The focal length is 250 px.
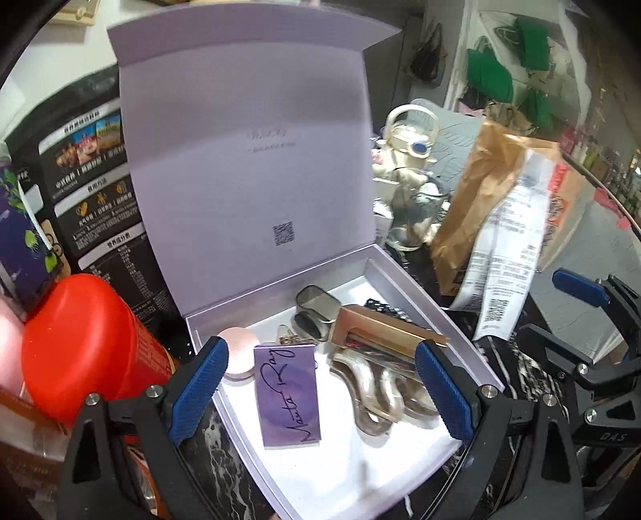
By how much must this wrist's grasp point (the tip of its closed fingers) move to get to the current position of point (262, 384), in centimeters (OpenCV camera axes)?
(-4.5, 5.6, 4.7)

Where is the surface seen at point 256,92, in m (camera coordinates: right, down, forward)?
(-0.049, -0.139, 0.150)

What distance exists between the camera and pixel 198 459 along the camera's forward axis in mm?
156

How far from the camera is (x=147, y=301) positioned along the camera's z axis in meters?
0.180

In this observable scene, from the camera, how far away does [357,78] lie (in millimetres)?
184

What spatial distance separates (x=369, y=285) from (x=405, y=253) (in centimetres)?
9.8

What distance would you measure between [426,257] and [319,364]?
0.243 meters

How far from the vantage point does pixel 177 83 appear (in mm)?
116

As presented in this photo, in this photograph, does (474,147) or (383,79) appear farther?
(383,79)

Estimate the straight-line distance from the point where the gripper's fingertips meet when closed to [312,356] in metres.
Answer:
0.067

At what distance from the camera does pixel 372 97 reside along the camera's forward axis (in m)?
2.627

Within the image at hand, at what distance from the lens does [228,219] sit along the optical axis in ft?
0.600

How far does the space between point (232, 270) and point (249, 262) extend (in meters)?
0.016

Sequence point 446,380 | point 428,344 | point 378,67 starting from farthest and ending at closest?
point 378,67
point 428,344
point 446,380

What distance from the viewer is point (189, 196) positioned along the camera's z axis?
0.159m

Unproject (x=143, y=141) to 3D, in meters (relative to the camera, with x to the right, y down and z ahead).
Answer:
(-0.125, -0.092, 0.123)

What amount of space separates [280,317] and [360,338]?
9.9 centimetres

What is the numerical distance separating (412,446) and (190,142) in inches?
12.70

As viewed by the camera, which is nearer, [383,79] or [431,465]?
[431,465]

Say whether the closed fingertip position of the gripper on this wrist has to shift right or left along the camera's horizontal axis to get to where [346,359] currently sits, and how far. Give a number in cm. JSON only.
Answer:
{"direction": "right", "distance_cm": 2.5}

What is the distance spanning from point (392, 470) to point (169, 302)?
0.264 m

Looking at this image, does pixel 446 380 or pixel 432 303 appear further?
pixel 432 303

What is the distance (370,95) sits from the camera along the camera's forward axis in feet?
8.680

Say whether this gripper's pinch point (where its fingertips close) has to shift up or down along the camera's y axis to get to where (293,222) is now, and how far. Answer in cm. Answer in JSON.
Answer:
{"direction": "up", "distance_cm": 7.8}

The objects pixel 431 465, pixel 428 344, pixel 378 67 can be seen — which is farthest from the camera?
pixel 378 67

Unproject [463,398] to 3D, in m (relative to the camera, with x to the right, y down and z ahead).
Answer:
(0.049, 0.043, 0.064)

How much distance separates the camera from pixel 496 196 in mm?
203
